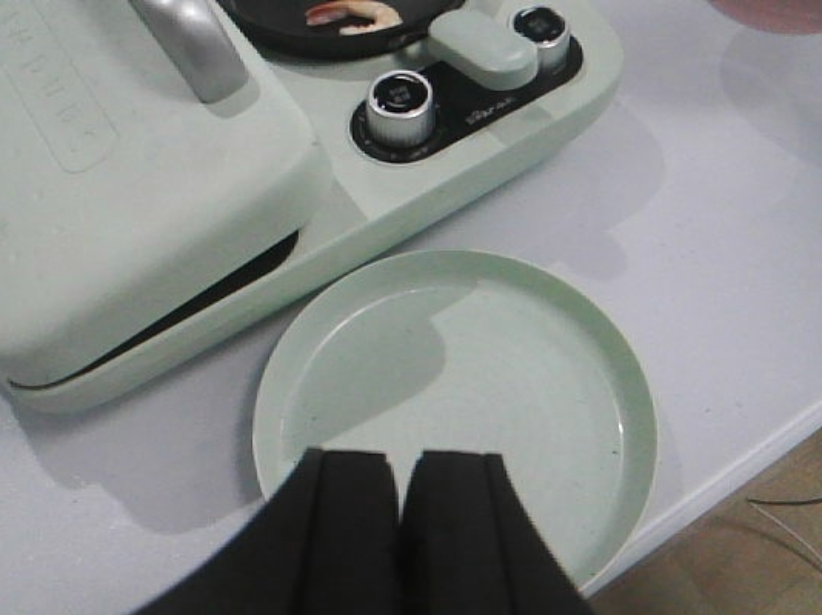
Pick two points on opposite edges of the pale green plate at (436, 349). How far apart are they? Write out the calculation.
Physical span ~ 18.1 cm
Edge pixels: (279, 344), (654, 454)
Apparent span = sqrt((654 - 279)**2 + (454 - 344)**2) = 391 px
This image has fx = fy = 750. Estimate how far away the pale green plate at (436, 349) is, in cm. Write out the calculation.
Depth = focal length * physical span / apparent span = 750 * 18.1 / 391 = 34.7 cm
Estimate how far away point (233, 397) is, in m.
0.375
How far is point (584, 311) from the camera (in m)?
0.374
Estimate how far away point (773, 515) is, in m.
1.106
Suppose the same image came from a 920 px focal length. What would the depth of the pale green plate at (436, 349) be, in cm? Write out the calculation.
Depth = focal length * physical span / apparent span = 920 * 18.1 / 391 = 42.6 cm
